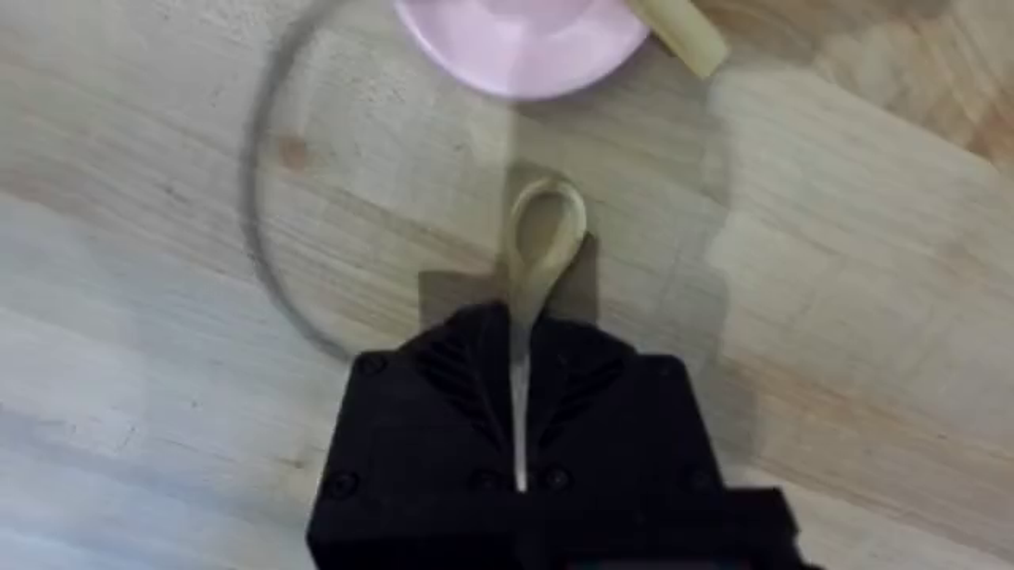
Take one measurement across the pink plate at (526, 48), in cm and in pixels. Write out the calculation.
Real span: about 5.8 cm
Edges: (425, 49), (634, 49)
Apparent span = 634 - 425 = 209 px
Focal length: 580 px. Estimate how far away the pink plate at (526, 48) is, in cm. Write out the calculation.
Depth = focal length * real span / apparent span = 580 * 5.8 / 209 = 16.1 cm
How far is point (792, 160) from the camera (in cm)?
18.4
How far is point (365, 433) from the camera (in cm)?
14.2
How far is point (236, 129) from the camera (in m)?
0.183
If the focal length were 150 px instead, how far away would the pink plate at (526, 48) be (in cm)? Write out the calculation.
Depth = focal length * real span / apparent span = 150 * 5.8 / 209 = 4.2 cm
